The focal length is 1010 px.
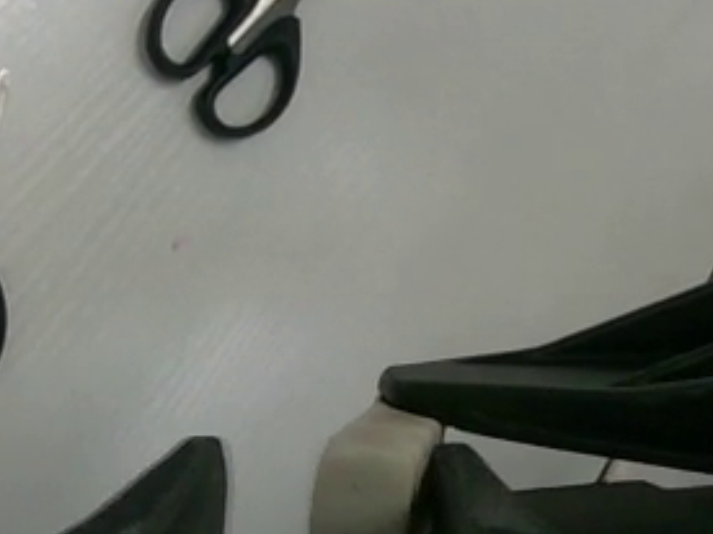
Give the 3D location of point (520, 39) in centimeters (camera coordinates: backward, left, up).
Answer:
(-49.7, -7.9, 10.9)

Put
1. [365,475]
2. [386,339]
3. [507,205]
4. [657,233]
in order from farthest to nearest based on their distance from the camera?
[657,233] → [507,205] → [386,339] → [365,475]

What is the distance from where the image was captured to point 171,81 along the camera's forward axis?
0.389 meters

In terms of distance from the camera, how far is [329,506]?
0.122 metres

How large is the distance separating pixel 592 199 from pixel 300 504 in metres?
0.225

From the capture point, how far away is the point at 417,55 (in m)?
0.459

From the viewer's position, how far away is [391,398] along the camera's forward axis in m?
0.157

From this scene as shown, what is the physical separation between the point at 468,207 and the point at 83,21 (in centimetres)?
19.4

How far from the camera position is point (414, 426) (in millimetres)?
140

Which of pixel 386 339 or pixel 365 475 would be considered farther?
pixel 386 339

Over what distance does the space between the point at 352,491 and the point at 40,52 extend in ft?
0.926

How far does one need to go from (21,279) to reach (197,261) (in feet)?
0.226

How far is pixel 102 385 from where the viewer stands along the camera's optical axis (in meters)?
0.371

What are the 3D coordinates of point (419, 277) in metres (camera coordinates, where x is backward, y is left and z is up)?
(-0.459, -0.029, -0.005)

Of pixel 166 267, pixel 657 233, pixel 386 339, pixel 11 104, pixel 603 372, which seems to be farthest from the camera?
pixel 657 233

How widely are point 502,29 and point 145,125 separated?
0.192m

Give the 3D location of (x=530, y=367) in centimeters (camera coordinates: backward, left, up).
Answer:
(-16.5, -2.9, -1.7)

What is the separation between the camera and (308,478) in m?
0.424

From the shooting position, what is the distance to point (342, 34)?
0.435m

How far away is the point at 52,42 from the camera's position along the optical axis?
363mm

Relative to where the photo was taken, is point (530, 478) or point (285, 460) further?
point (530, 478)

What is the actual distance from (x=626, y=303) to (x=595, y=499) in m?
0.394

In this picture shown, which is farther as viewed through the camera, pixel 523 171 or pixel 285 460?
pixel 523 171
